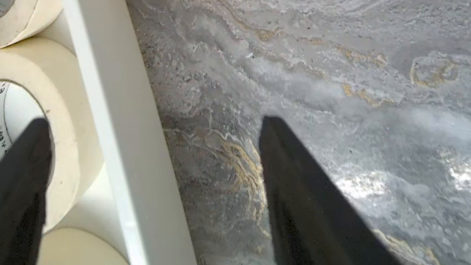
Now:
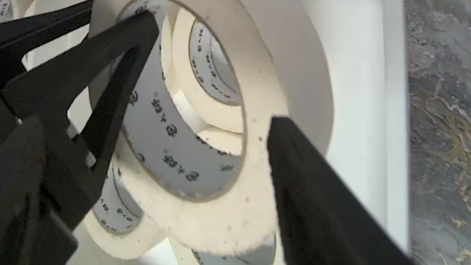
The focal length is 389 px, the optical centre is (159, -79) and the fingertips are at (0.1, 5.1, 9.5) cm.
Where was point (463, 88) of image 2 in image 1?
[229, 113]
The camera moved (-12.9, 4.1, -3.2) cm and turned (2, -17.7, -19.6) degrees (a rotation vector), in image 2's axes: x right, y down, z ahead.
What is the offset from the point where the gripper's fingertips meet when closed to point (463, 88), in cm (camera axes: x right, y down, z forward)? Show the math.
Match in image 1: (229, 113)
Lens distortion: small
Corrected for the turn = (229, 113) rotated by (-2, 17.7, 19.6) degrees = (282, 182)
Disparity in x = 282 − 463 = -181 px
Pixels from centre = 282 − 159 = 123 px
Depth = (focal length × move right − pixels from centre × move ahead) ÷ disparity = (389 × (-12.9) − 123 × (-3.2)) ÷ (-181) = (-5018.1 − (-393.6)) ÷ (-181) = -4624.5 ÷ (-181) = 25.5 cm
Right of the camera ≈ 20.1 cm
Down from the camera ≈ 10.3 cm
From the fingertips = (right, down, depth) − fingertips = (20.1, 10.3, 25.5) − (0.1, 5.1, 9.5) = (20.0, 5.2, 16.0) cm
Between the fingers? no
